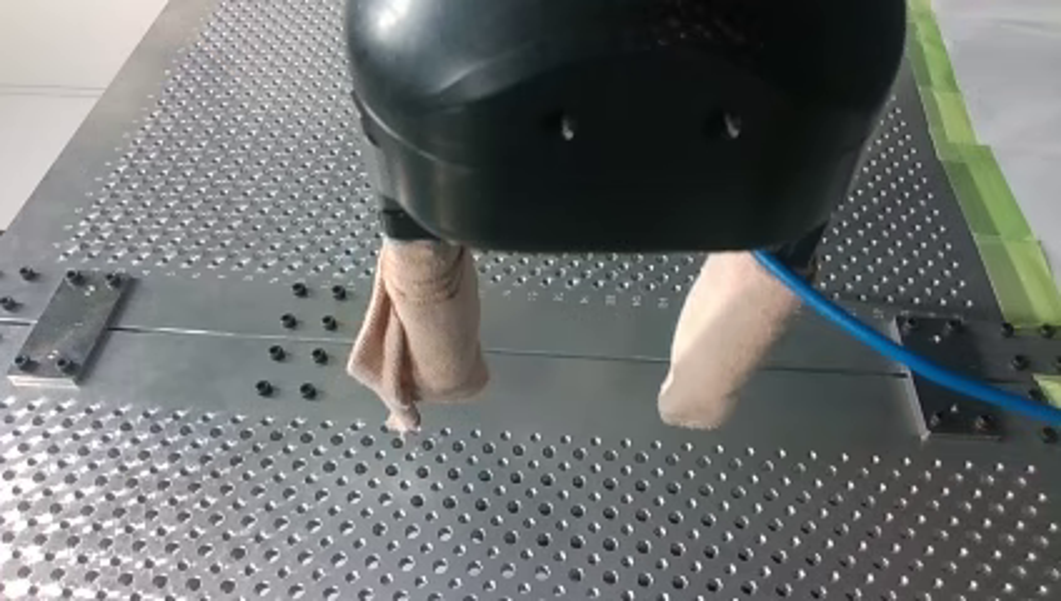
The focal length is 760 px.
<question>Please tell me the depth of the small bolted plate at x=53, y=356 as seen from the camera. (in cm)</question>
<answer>Roughly 53.4 centimetres from the viewpoint.</answer>
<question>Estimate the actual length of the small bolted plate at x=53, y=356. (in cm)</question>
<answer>9.6 centimetres.</answer>
